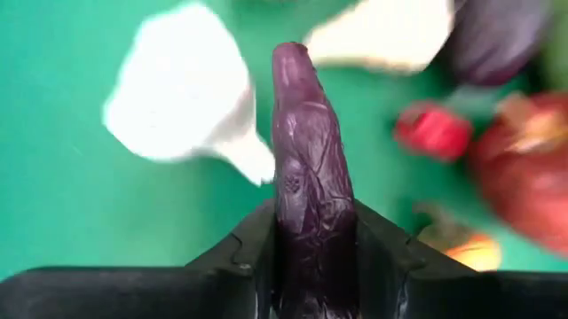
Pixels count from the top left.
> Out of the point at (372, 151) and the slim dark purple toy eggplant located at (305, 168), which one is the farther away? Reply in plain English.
Comparing the point at (372, 151) with the slim dark purple toy eggplant located at (305, 168), the object at greater depth is the point at (372, 151).
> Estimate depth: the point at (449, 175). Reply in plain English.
The camera is separated from the point at (449, 175) by 17.5cm.
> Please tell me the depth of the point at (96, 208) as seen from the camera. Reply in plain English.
The distance between the lens and the point at (96, 208) is 13.6cm.
